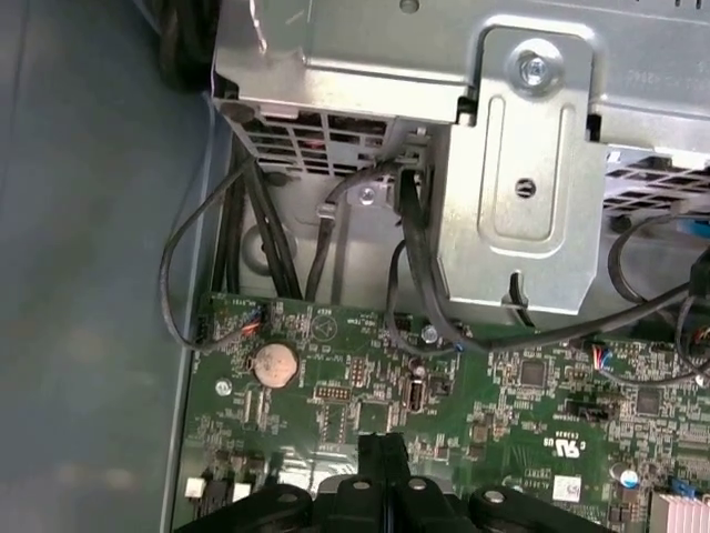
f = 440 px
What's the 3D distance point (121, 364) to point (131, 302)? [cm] They're about 2.1 centimeters apart.
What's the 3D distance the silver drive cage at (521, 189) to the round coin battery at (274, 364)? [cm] They're about 13.1 centimeters apart.
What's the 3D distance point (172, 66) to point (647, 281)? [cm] They're about 24.1 centimeters apart.
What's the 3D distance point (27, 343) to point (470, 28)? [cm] They're about 14.7 centimeters apart.
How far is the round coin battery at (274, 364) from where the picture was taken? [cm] Close to 20.2 centimeters.
